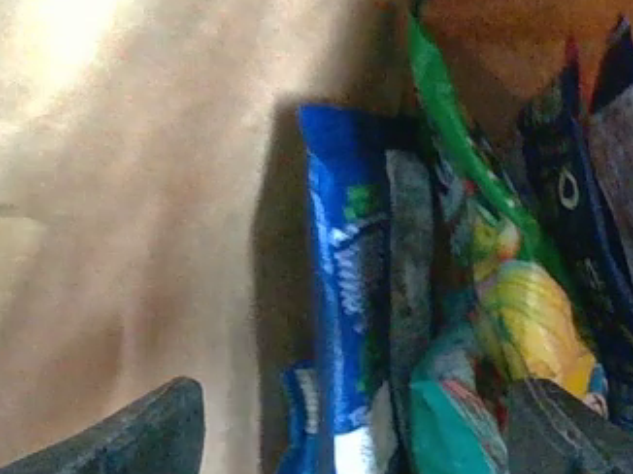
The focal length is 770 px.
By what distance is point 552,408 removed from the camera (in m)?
0.116

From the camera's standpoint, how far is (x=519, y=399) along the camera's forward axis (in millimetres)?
133

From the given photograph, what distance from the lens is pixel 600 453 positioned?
0.095 m

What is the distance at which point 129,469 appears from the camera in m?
0.106

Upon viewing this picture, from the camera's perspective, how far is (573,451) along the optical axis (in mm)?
98

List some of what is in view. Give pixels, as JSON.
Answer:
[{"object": "bag", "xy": [8, 181]}]
